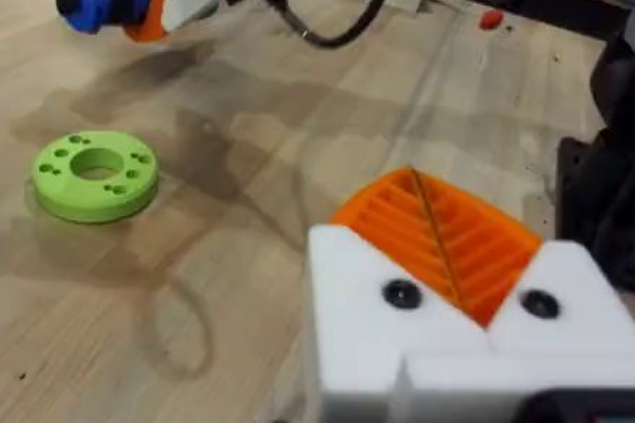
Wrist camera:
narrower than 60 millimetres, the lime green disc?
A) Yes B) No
B
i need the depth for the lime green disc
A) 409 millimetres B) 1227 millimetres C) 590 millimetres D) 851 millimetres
A
